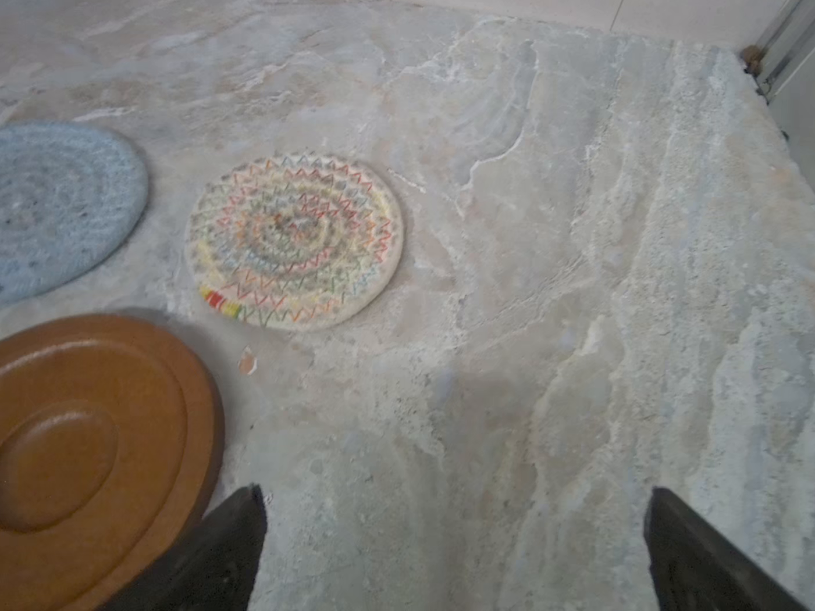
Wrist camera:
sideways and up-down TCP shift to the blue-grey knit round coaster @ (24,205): 213 mm left, then 33 mm up
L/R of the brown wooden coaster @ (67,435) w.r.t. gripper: Left
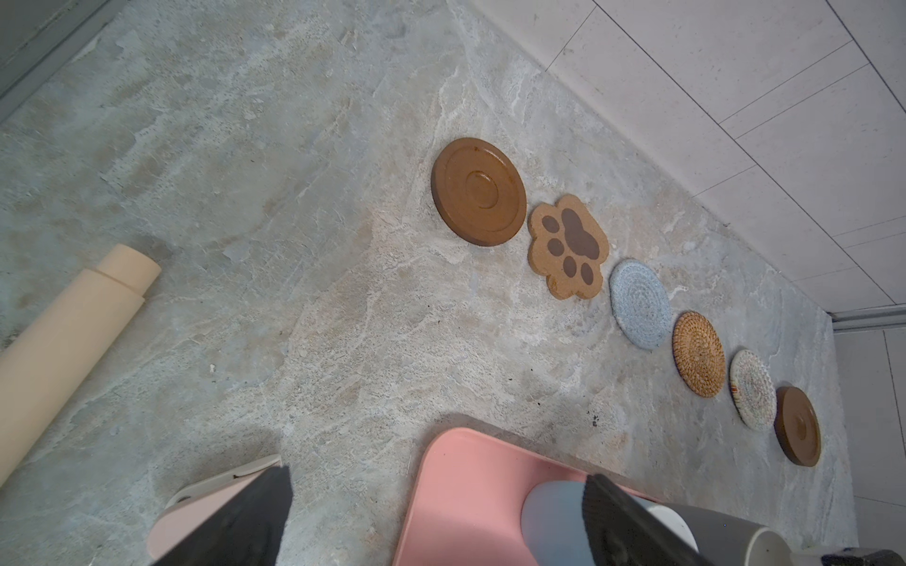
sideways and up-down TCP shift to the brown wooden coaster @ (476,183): 36 mm right, then 36 mm up
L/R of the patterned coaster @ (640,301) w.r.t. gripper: Right
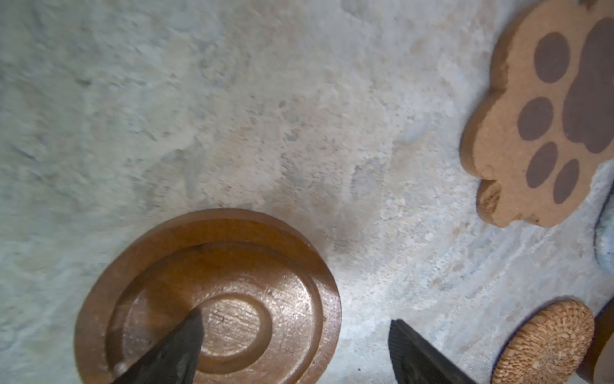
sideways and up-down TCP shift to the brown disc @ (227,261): 30 mm left, then 27 mm up
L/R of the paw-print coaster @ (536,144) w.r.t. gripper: Right
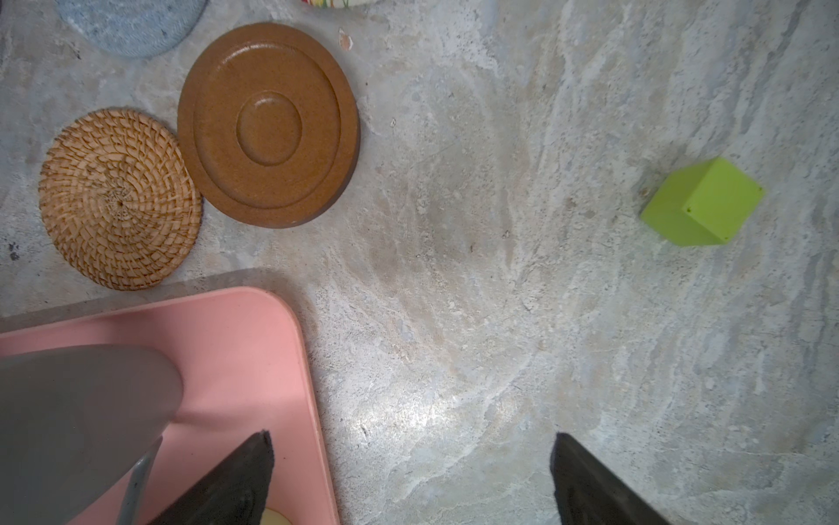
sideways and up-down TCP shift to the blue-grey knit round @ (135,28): 167 mm left, then 135 mm up
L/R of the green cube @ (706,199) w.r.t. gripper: Right
